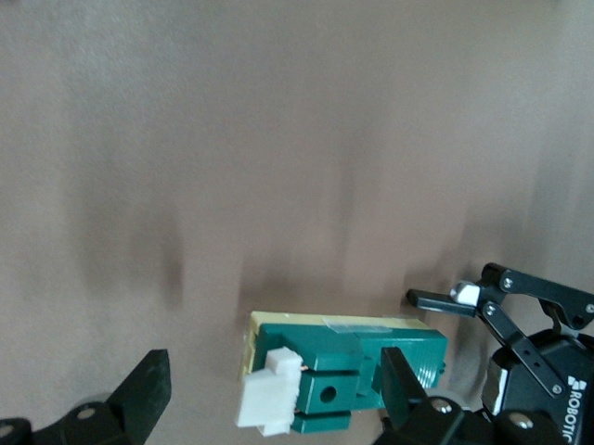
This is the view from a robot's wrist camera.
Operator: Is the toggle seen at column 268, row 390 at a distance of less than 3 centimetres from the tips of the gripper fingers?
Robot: Yes
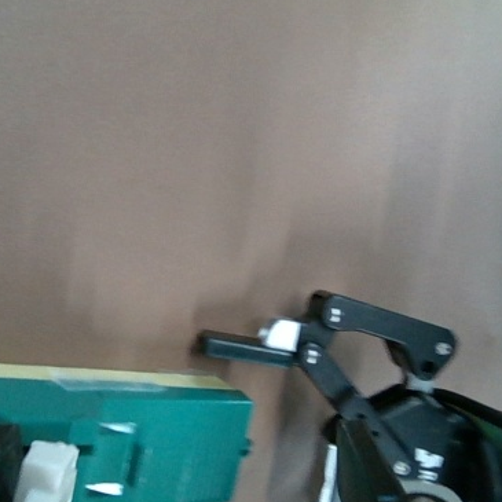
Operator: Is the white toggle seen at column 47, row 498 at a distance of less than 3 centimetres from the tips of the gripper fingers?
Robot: No
